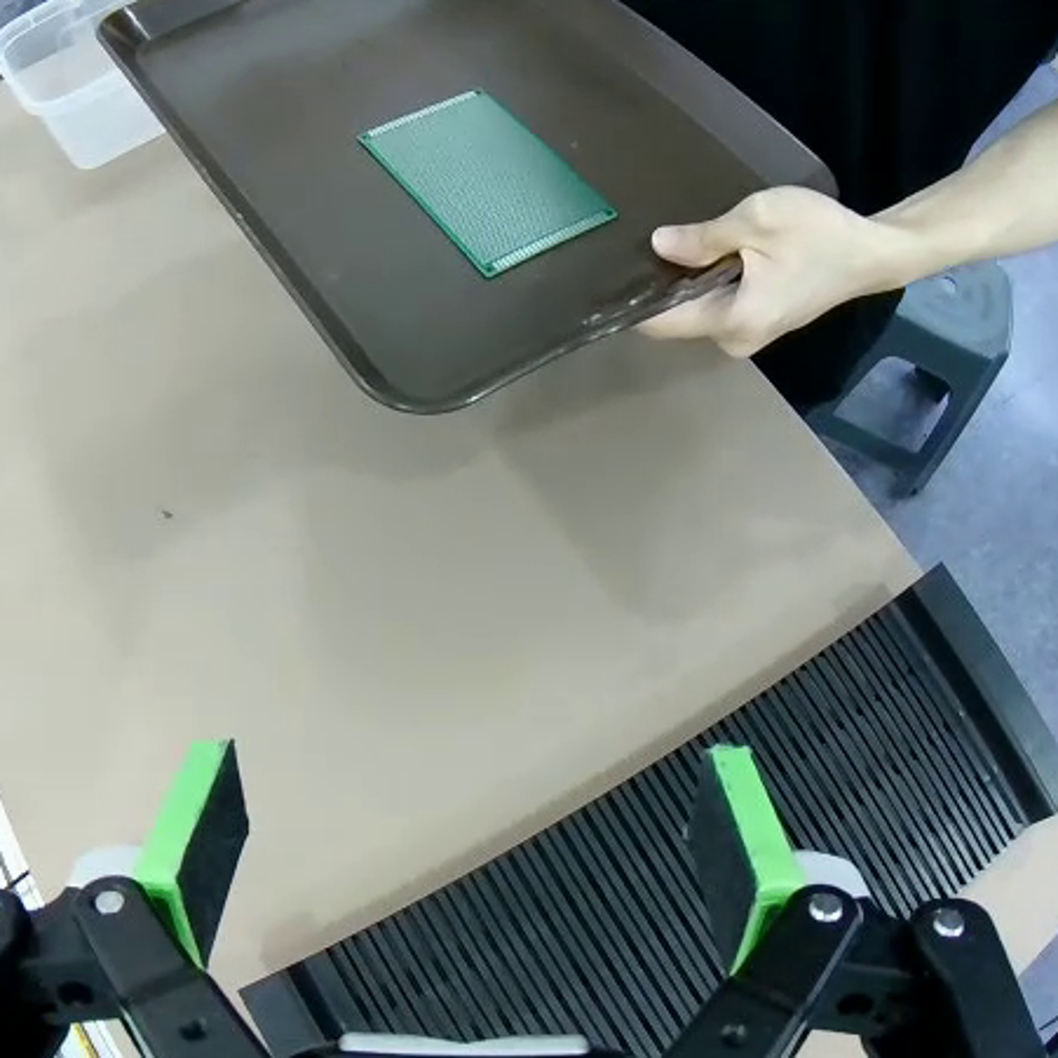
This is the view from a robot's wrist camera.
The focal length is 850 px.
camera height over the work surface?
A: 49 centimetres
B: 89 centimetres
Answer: A
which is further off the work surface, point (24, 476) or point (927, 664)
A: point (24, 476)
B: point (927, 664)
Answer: B
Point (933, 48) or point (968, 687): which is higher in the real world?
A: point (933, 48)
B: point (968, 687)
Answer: A
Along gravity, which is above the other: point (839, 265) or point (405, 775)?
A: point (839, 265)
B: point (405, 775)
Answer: A
